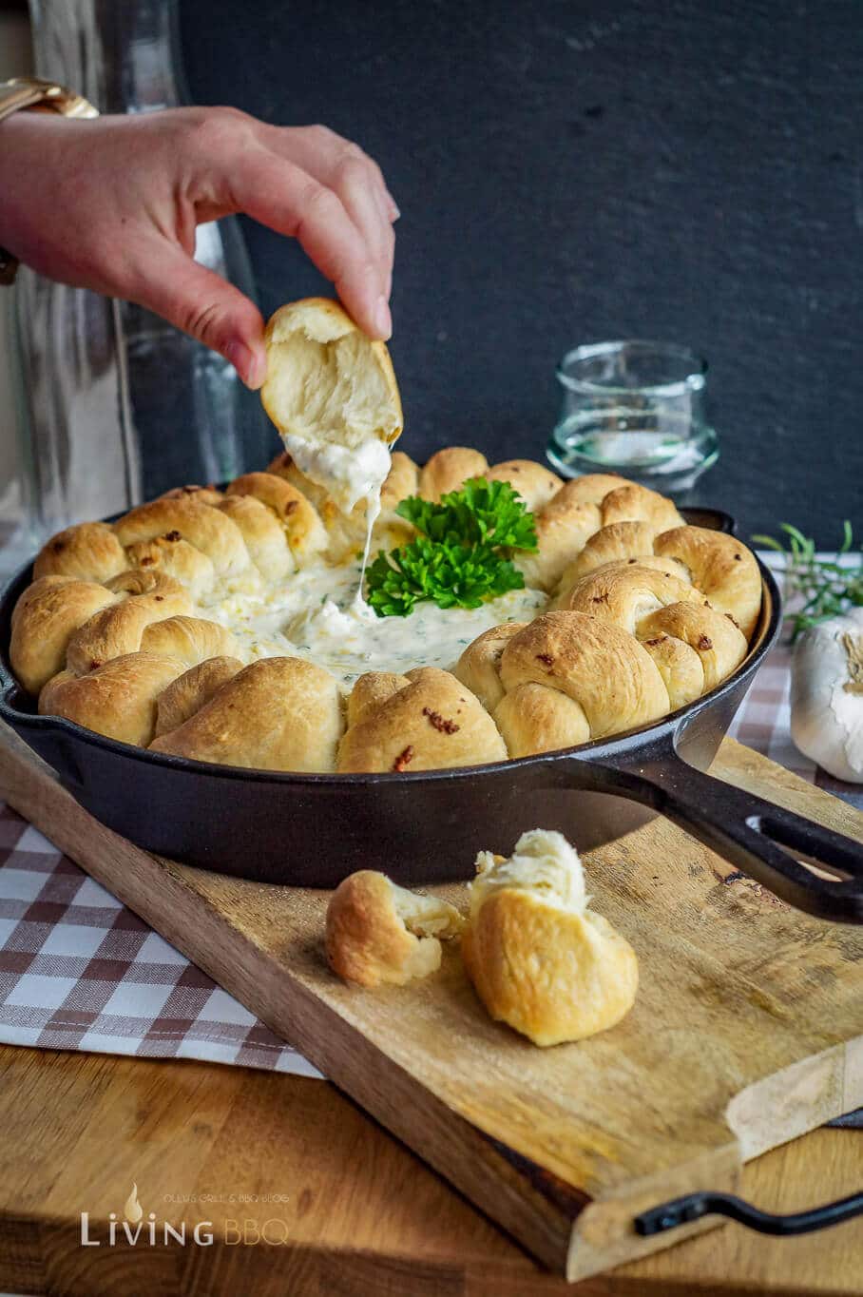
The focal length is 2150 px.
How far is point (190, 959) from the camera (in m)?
0.650
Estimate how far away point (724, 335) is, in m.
0.977
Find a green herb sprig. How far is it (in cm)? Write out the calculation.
Location: (453, 551)
Endpoints: (370, 603), (527, 506)
Size in the image = √((527 − 370)² + (603 − 506)²) = 185 px
True size ≈ 6.4 cm
Distance = focal length × true size / size in the image = 2150 × 6.4 / 185 = 74.4 cm
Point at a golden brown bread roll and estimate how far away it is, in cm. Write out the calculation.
Location: (331, 398)
Endpoints: (302, 302), (362, 497)
Size in the image = √((362 − 302)² + (497 − 302)²) = 204 px
True size ≈ 7.1 cm
Distance = focal length × true size / size in the image = 2150 × 7.1 / 204 = 74.8 cm
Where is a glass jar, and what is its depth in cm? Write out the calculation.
Location: (634, 414)
Endpoints: (564, 395), (716, 437)
Size in the image = √((716 − 564)² + (437 − 395)²) = 158 px
True size ≈ 6.6 cm
Distance = focal length × true size / size in the image = 2150 × 6.6 / 158 = 89.8 cm
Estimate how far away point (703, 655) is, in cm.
65.7
